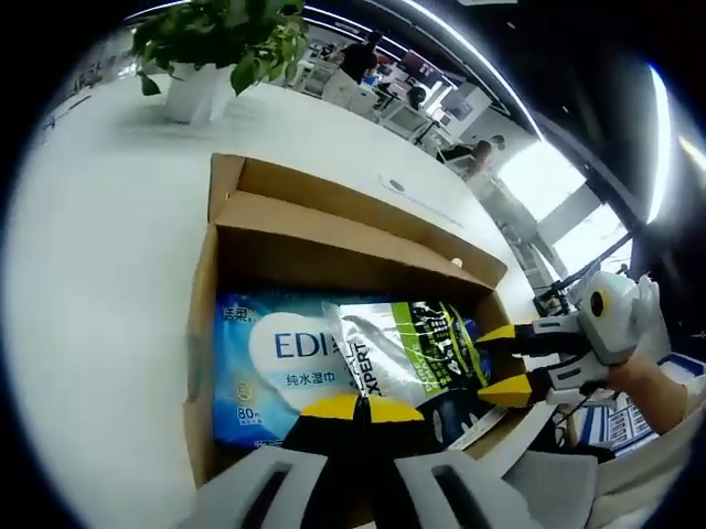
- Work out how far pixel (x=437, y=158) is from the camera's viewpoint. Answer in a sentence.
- I'd say 249.6 centimeters.
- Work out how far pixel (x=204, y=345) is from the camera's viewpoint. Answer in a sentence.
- I'd say 8.9 centimeters.
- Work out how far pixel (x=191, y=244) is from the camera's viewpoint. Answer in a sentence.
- I'd say 17.7 centimeters.
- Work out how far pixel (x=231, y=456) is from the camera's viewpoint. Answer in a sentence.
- I'd say 9.0 centimeters.
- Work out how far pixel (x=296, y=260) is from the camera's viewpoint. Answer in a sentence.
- I'd say 14.5 centimeters.
